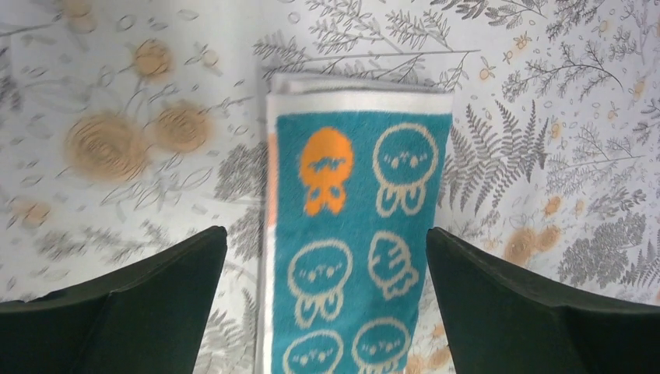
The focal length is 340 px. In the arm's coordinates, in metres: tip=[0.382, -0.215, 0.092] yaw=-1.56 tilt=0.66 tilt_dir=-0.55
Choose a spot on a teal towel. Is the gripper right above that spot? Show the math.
Teal towel: at (358, 135)
Where the gripper would land: (282, 185)
Gap right in the picture ≈ 0.053 m
Gap up in the picture ≈ 0.028 m
Picture right, in the arm's axes = (cos(yaw), sin(yaw)) = (cos(-1.56), sin(-1.56)) = (0.011, -1.000)
Picture up, in the arm's axes = (-sin(yaw), cos(yaw)) = (1.000, 0.011)
Move = gap right × picture right + gap up × picture up = 0.053 × (0.011, -1.000) + 0.028 × (1.000, 0.011) = (0.029, -0.053) m
New position = tip + move = (0.382, -0.215) + (0.029, -0.053) = (0.411, -0.268) m
Distance to move = √(0.029² + (-0.053)²) = 0.060 m
Lined up (within 0.02 m)? 0.060 ≥ 0.02, so no
